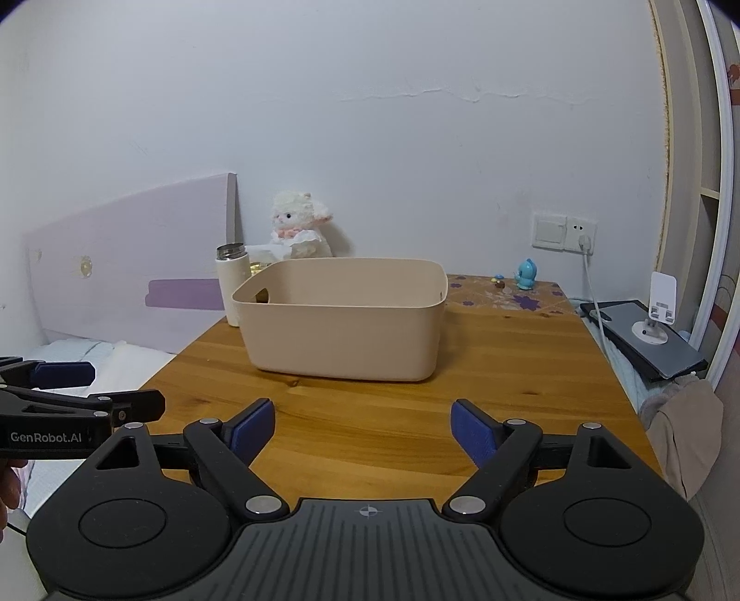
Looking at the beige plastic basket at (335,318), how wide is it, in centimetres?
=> 26.2
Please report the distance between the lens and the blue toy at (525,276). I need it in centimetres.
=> 73.2
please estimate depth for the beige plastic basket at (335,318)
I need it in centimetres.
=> 40.9
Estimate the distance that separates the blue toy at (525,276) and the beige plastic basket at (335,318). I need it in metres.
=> 0.525
